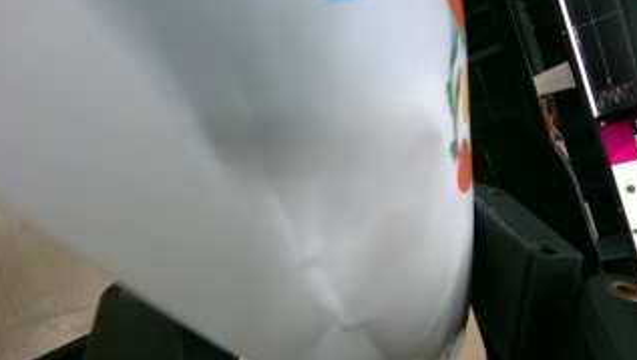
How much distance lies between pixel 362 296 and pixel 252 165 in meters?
0.031

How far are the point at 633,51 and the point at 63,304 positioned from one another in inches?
106.20

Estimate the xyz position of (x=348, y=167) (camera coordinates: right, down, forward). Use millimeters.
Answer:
(4, -2, 60)

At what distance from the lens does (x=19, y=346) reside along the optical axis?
12.6 cm

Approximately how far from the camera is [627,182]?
233.5 cm

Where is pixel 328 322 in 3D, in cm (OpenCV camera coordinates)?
(0.2, 2.3, 6.9)

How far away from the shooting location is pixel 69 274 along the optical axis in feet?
0.470

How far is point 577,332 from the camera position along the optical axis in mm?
71

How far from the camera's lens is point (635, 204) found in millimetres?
2321

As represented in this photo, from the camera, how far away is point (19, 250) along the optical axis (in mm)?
133

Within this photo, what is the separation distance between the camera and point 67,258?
144mm

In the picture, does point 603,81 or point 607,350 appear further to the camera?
point 603,81

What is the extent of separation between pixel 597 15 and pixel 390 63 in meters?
2.650

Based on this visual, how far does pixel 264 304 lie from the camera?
0.205 feet

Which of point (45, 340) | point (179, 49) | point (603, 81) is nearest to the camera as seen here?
point (179, 49)

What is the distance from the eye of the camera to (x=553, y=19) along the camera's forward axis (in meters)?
2.277

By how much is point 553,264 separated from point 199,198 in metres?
0.057

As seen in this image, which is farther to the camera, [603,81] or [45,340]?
[603,81]

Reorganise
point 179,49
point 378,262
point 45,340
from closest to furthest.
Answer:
point 179,49
point 378,262
point 45,340

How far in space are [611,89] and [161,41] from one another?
2743 millimetres

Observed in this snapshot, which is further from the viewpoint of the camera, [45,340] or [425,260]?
[45,340]

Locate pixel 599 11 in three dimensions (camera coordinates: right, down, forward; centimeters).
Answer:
(139.4, -83.6, 215.7)
